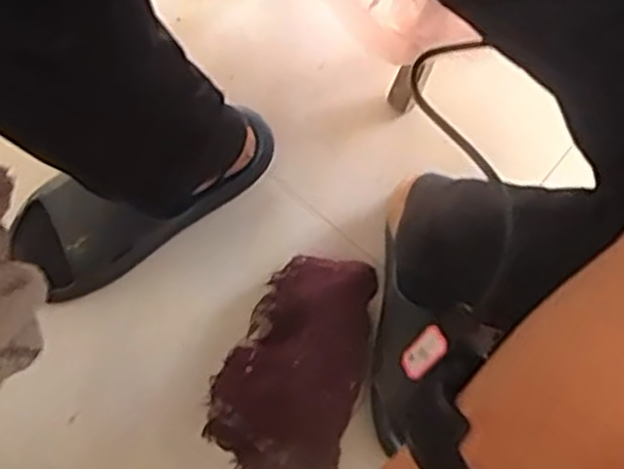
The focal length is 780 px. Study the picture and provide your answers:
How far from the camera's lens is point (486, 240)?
0.607m

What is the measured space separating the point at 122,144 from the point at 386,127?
0.336 m

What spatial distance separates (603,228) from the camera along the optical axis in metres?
0.497

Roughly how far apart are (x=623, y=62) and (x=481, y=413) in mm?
221

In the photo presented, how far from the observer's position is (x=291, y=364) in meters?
0.714

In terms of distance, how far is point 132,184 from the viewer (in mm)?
632

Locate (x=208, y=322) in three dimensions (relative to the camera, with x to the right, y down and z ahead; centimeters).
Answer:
(-10.3, 8.6, 76.7)

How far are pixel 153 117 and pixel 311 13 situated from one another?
0.323 metres

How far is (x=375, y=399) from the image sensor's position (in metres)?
0.742

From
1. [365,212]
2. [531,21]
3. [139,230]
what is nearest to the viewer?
[531,21]

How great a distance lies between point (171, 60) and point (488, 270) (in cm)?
28.7

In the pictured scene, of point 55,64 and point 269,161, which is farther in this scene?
point 269,161

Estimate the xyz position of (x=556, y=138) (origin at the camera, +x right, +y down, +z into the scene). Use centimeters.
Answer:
(25.1, -10.1, 84.1)

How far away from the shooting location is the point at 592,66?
0.469 meters

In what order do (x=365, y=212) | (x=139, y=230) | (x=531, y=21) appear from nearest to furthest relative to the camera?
(x=531, y=21), (x=139, y=230), (x=365, y=212)

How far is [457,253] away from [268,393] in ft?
0.694

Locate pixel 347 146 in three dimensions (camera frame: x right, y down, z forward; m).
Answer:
(0.036, -0.093, 0.826)

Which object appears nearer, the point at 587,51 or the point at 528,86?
the point at 587,51

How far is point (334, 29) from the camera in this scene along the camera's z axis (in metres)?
0.861

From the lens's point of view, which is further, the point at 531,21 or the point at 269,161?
the point at 269,161

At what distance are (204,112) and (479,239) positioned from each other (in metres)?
0.253

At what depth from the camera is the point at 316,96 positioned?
2.744 feet

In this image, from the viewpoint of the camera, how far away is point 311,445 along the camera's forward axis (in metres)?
0.706
